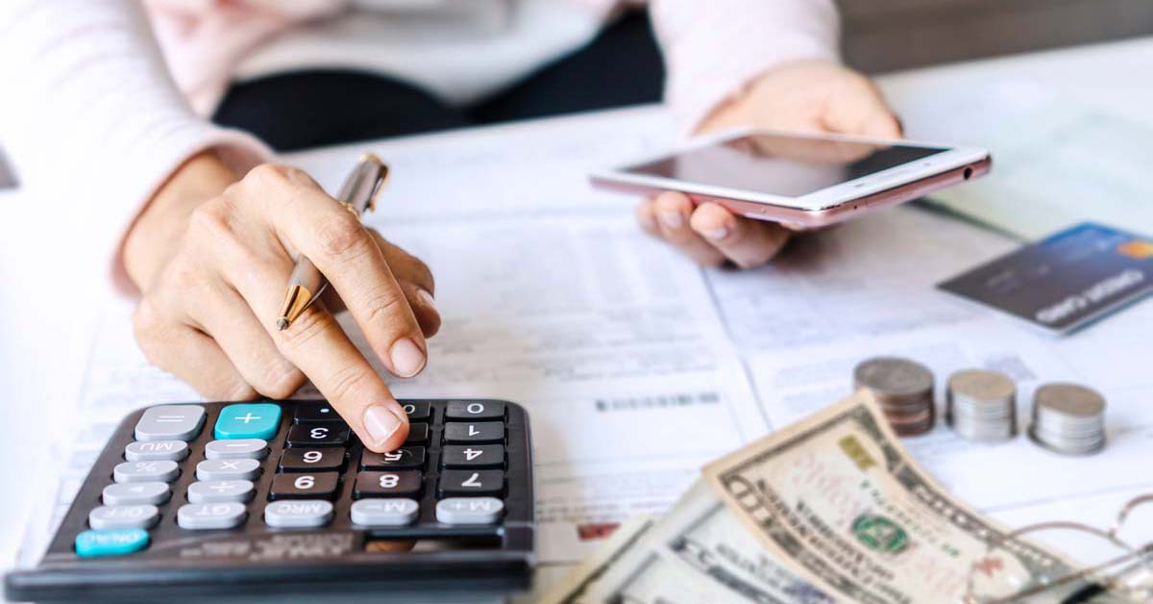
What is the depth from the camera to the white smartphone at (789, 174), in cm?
51.1
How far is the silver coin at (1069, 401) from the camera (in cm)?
42.2
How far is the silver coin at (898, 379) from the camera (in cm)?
44.6
